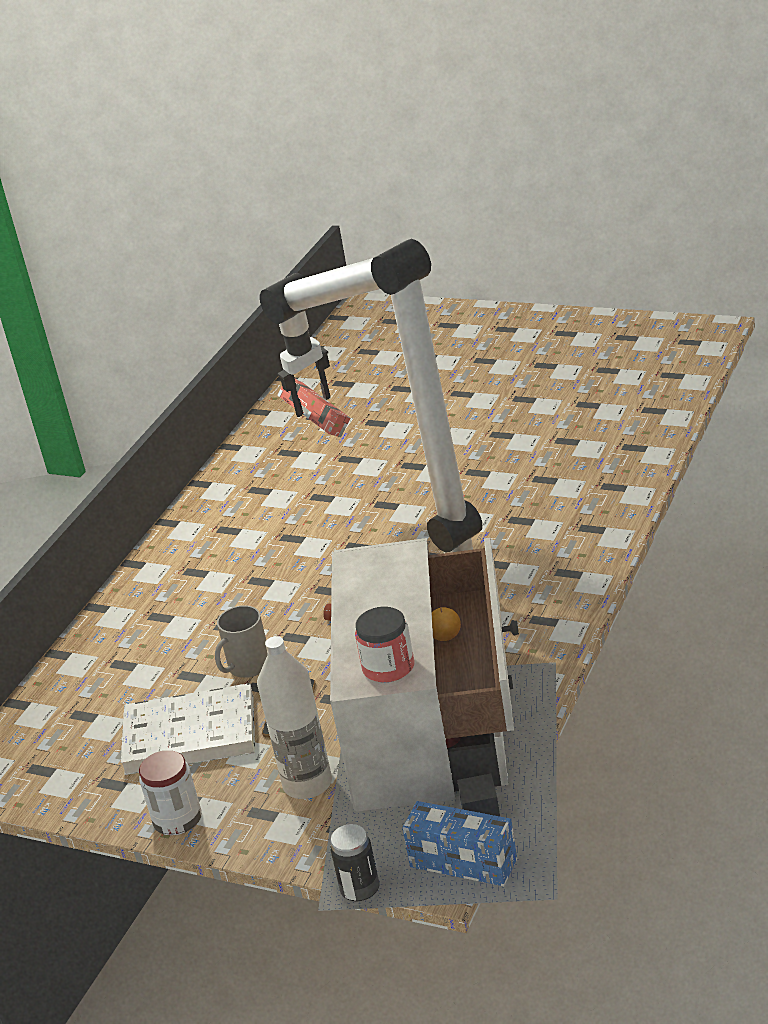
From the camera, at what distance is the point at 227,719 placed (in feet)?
10.52

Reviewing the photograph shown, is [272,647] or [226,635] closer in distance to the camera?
[272,647]

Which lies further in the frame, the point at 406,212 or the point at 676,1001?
the point at 406,212

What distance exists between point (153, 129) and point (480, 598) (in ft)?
7.54

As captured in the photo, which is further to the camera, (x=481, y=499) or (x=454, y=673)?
(x=481, y=499)

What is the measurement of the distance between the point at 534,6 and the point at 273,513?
189.5 centimetres

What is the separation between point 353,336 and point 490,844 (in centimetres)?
189.8

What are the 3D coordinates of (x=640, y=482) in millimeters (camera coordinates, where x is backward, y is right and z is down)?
(-3685, 532, -61)

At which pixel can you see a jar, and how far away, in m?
(354, 862), 2.779 m

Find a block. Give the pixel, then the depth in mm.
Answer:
[479,794], 2911 mm

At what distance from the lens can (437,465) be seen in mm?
3211

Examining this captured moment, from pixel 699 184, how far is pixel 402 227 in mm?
885

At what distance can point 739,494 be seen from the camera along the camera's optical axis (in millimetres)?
4926

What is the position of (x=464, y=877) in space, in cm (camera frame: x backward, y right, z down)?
(-283.9, 12.9, 58.4)

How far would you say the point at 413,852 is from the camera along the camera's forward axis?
2.85m

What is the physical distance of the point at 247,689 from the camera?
128.72 inches

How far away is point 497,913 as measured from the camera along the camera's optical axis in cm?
379.5

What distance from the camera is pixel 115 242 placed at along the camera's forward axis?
16.938 ft

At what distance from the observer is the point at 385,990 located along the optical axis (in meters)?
3.67
